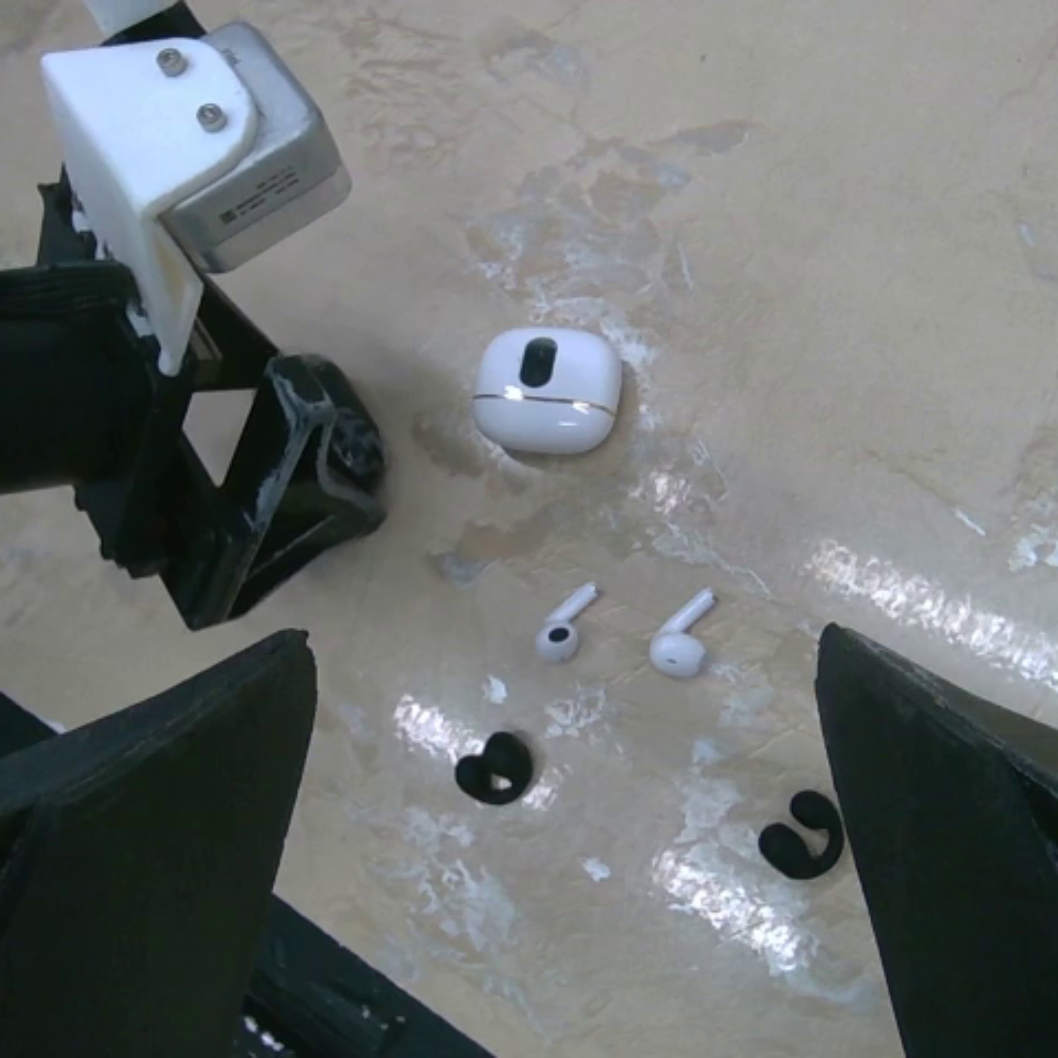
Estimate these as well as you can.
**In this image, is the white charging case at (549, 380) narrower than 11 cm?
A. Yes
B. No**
A. Yes

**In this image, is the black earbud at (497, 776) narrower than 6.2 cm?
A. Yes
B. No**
A. Yes

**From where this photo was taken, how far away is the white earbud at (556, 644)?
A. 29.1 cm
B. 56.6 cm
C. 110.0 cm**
A. 29.1 cm

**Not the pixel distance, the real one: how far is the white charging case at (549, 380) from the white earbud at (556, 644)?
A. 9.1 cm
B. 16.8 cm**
A. 9.1 cm

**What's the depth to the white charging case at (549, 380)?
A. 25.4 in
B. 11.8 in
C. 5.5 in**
B. 11.8 in

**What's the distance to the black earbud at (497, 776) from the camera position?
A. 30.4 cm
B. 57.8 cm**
A. 30.4 cm

